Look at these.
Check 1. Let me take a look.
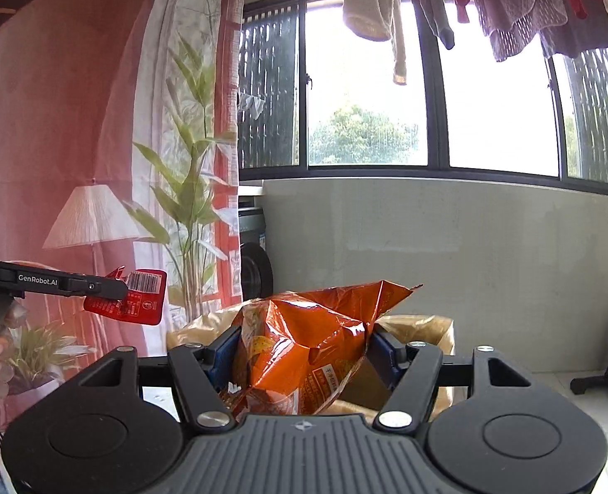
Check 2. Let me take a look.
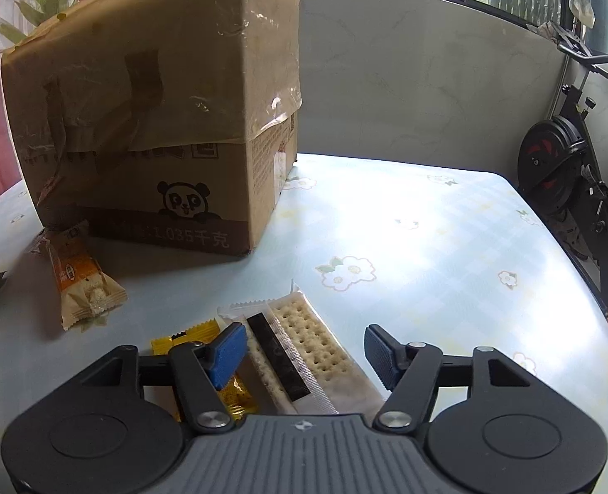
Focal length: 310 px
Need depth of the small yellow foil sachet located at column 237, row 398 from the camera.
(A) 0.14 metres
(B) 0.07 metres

A

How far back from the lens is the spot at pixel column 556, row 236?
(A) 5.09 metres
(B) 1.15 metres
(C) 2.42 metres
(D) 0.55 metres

B

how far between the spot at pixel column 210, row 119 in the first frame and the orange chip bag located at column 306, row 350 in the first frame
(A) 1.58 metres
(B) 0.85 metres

B

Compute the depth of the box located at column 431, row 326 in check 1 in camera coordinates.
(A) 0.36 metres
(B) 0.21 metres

A

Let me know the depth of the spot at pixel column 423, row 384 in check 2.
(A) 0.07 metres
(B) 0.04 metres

A

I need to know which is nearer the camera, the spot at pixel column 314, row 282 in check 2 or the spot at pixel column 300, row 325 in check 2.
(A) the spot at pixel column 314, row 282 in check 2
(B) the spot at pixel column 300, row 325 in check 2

B

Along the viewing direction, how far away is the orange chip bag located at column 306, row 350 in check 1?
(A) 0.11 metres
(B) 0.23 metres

A

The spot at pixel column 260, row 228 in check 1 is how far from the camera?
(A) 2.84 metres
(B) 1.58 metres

B

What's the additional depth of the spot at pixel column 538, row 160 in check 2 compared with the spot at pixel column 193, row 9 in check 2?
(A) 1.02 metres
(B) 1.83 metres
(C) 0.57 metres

A

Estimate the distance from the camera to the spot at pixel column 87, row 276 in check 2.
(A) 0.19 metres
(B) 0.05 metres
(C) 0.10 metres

A

